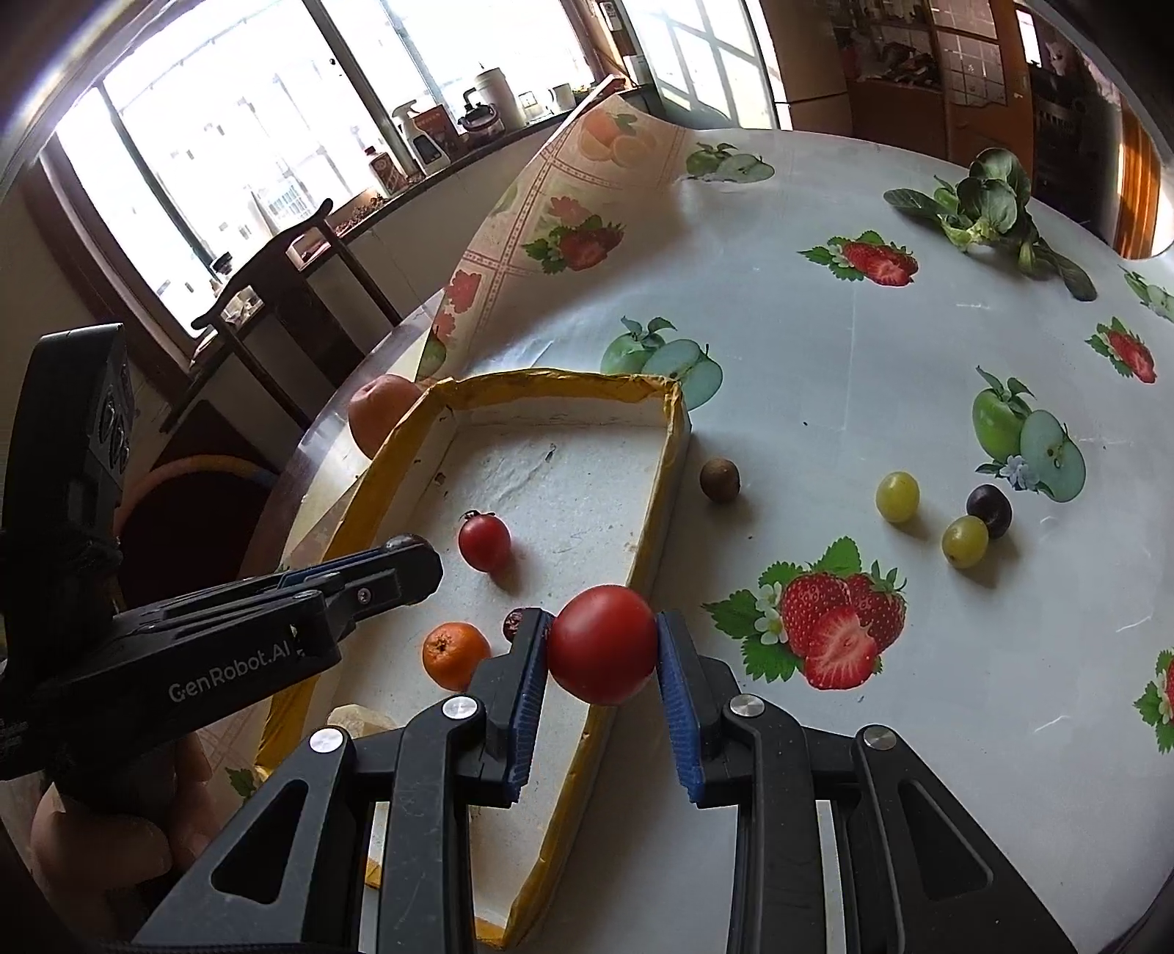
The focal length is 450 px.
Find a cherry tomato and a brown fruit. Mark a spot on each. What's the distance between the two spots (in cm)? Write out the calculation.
Cherry tomato: pixel (484, 541), depth ≈ 23.8 cm
Brown fruit: pixel (720, 480), depth ≈ 21.9 cm
Offset in the image plane ≈ 12.6 cm
Depth offset = 23.8 - 21.9 = 1.9 cm
Straight-line distance = √(offset in the image plane² + depth offset²) = √(12.6² + 1.9²) = 12.7 cm
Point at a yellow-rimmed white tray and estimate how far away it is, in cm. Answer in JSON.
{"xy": [663, 470], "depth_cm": 20.6}
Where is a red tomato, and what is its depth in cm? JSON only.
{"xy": [602, 643], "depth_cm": 10.6}
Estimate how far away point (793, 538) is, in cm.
20.8
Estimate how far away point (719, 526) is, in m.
0.225
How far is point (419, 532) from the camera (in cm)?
28.8
